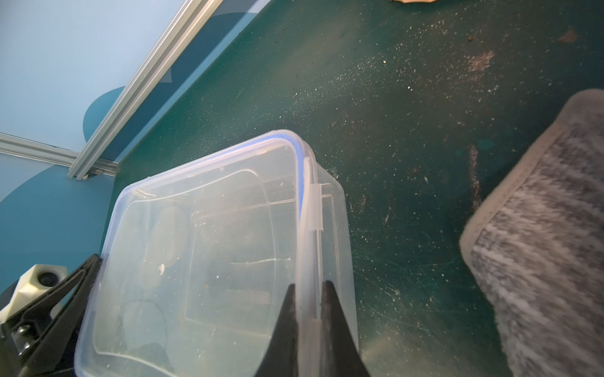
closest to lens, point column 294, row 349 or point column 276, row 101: point column 294, row 349
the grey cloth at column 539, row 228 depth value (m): 0.097
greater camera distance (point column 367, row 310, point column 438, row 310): point column 367, row 310
